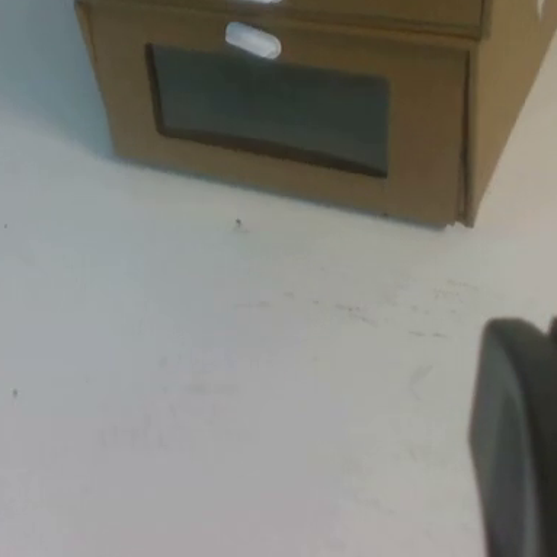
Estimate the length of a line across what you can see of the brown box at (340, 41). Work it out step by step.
True size ≈ 32.6 cm
Endpoints: (89, 41), (549, 41)
Size in the image = 549 − 89 = 460 px
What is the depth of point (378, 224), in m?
0.584
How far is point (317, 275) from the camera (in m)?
0.563
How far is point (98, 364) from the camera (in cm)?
54.5
